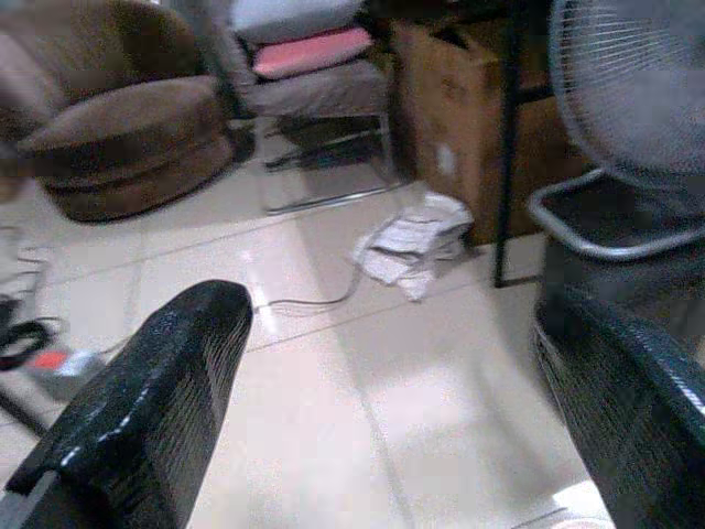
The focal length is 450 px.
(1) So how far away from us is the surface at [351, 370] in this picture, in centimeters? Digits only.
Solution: 99.9
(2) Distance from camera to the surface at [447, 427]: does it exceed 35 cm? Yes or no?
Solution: Yes.
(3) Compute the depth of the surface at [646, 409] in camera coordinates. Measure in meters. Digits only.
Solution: 0.067
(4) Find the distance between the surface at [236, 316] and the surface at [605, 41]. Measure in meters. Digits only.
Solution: 0.693
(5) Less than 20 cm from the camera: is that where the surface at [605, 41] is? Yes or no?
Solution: No.
